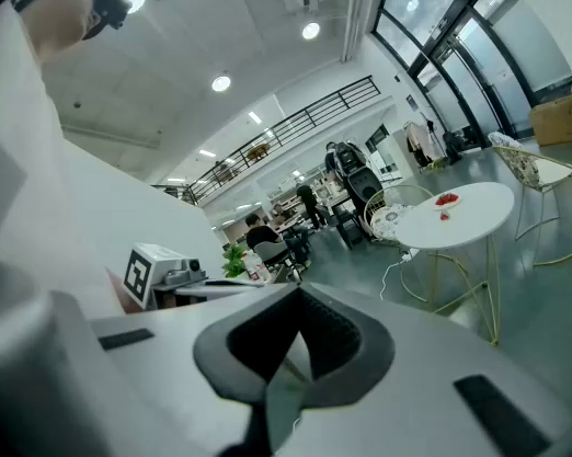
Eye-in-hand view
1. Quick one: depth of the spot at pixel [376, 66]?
roughly 3.146m
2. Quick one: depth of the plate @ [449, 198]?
roughly 0.499m
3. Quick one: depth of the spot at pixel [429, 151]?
roughly 3.176m
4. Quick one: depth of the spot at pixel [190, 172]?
roughly 5.980m
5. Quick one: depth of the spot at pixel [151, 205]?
roughly 2.489m
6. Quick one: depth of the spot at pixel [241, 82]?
roughly 3.896m
